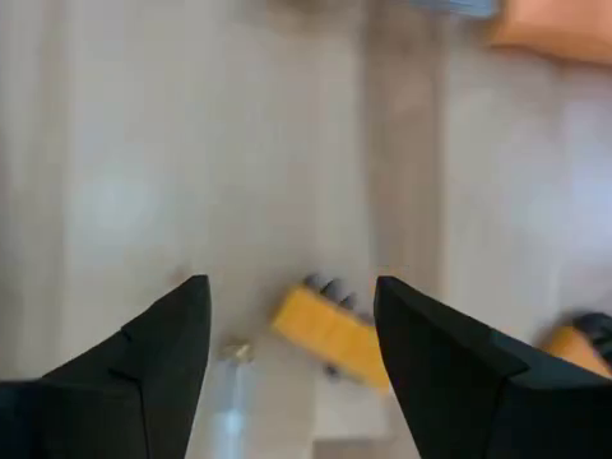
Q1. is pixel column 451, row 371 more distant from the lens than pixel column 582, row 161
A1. No.

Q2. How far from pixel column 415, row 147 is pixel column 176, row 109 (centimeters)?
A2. 8.9 cm.

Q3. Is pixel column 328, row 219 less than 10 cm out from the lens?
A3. No.

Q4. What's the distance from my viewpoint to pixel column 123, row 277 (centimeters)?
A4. 14.6 cm.

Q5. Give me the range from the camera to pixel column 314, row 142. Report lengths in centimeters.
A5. 15.4 cm.

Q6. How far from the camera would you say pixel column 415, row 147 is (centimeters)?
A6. 15.9 cm.

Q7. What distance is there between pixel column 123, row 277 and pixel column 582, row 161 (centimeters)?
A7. 17.7 cm.

